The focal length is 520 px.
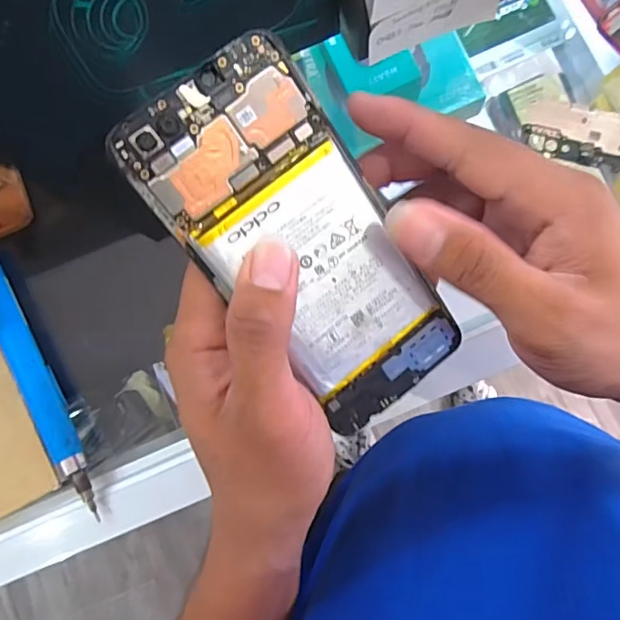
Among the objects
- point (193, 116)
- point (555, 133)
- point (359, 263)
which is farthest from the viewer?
point (555, 133)

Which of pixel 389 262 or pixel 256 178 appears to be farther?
pixel 389 262

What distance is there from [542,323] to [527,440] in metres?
0.157

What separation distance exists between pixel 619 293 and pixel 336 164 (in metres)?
0.111

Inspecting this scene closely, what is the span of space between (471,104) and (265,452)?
0.490m

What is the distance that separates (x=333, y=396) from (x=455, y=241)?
8.1 cm

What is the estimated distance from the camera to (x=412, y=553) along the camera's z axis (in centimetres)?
23.2

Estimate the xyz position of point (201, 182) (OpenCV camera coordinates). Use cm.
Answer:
(-3.8, -4.5, 18.7)

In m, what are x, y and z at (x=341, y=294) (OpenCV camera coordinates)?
(0.013, -0.006, 0.210)

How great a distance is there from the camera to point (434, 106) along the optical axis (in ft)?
1.805

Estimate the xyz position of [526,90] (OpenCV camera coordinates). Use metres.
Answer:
(0.232, -0.234, 0.551)

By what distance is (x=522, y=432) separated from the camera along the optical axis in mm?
320

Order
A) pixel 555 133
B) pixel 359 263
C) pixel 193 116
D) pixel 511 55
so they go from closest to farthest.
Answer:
pixel 193 116, pixel 359 263, pixel 555 133, pixel 511 55

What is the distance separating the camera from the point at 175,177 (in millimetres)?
184

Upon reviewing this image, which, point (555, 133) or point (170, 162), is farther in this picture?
point (555, 133)

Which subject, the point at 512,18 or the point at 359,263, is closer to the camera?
the point at 359,263

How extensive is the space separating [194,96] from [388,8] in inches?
6.73

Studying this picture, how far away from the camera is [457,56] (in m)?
0.547

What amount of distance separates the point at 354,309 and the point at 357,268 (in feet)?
0.055

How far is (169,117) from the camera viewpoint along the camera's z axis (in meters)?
0.178

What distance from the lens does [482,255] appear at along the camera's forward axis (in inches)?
7.10

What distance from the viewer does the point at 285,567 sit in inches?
8.89

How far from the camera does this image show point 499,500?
0.828ft
